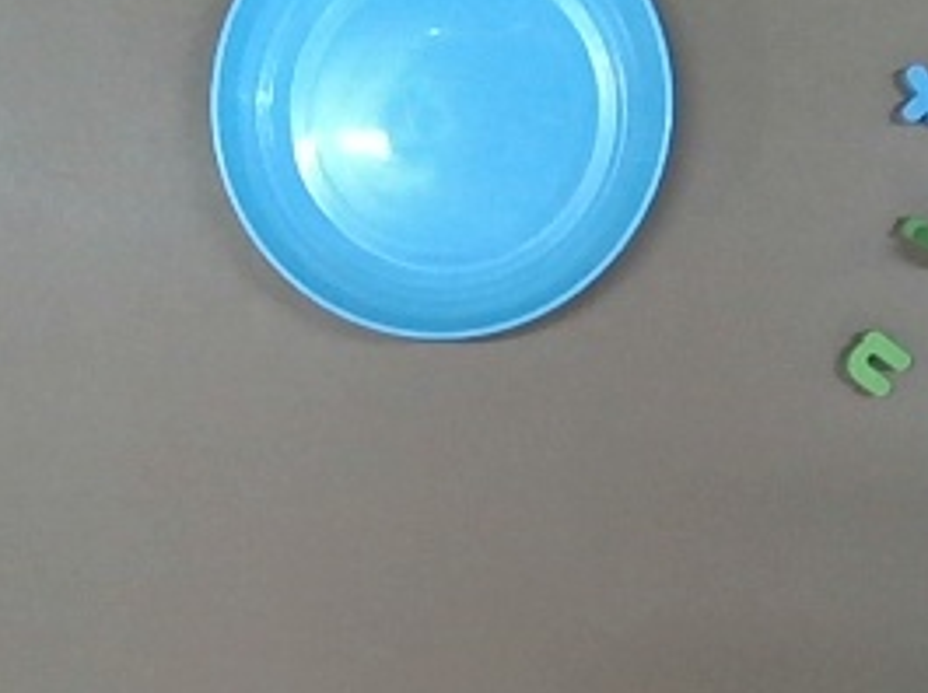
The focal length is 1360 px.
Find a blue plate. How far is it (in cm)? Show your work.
Location: (439, 106)
Opposite edges: (211, 105), (674, 105)
Size in pixels = 674 - 211 = 463 px
True size ~ 20.0 cm
Depth = focal length * true size / size in pixels = 1360 * 20.0 / 463 = 58.7 cm
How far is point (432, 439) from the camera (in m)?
0.630
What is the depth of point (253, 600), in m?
0.644
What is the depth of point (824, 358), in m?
0.618
